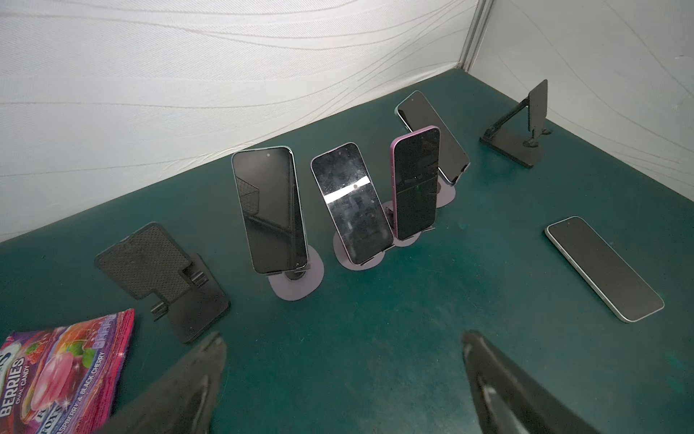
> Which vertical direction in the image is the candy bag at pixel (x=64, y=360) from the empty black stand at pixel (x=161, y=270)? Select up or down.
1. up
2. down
2.
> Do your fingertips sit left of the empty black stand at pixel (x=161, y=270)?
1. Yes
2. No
2.
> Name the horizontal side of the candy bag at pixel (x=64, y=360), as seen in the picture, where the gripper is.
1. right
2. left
1.
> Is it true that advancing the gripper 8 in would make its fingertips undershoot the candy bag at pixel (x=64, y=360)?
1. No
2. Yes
1.
